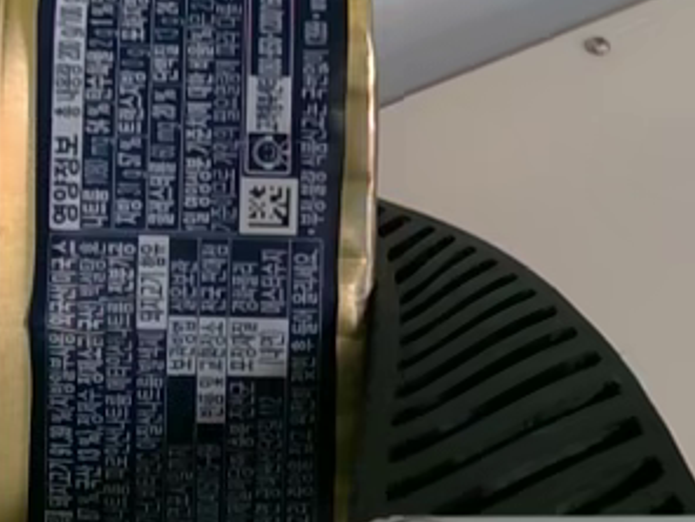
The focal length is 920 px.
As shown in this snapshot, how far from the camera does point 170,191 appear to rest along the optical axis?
0.337ft

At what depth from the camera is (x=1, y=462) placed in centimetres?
10.2

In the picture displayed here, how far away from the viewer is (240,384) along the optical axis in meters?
0.11

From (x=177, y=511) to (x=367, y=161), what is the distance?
0.05 meters

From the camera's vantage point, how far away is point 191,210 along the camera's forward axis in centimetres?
10.3

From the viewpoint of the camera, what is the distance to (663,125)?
1.698ft

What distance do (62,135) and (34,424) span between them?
0.108 ft

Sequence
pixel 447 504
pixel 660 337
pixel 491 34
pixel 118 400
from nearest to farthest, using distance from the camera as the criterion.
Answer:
pixel 447 504 < pixel 118 400 < pixel 660 337 < pixel 491 34

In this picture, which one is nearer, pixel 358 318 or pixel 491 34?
pixel 358 318

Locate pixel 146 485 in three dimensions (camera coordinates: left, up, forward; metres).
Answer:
(0.023, -0.026, 0.105)

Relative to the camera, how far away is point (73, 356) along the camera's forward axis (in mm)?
102

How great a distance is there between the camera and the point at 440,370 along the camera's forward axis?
0.325 ft

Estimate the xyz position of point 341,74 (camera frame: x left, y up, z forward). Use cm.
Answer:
(0.1, 2.2, 10.6)

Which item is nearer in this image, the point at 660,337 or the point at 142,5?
the point at 142,5

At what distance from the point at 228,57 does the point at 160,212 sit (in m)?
0.02

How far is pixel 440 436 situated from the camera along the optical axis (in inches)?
3.56

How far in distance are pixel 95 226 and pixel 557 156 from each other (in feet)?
1.42

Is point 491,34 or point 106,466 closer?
point 106,466

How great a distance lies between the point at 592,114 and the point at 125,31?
17.87 inches

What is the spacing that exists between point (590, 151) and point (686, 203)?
0.06 m

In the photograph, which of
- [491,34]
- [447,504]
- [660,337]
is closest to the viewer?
[447,504]

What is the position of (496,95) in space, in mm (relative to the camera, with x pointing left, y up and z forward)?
(-84, 95, 531)

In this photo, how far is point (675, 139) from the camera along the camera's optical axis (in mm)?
512
